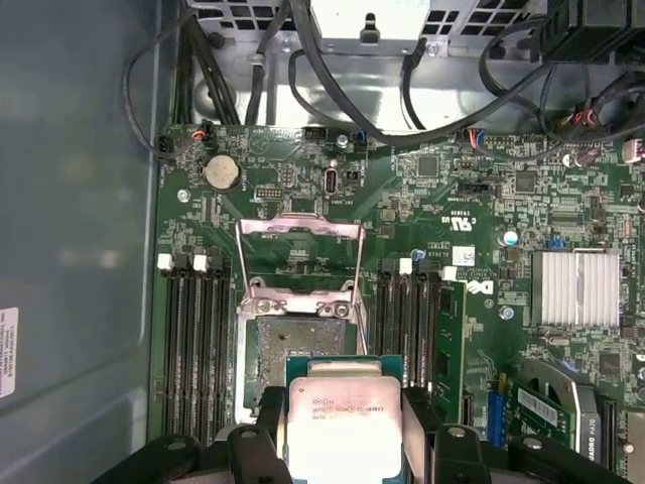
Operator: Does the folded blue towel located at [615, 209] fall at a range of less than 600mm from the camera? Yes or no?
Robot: no folded blue towel in this image
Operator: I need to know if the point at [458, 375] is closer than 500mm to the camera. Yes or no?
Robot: yes
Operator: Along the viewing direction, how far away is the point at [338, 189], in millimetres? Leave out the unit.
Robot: 239
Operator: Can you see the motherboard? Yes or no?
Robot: yes
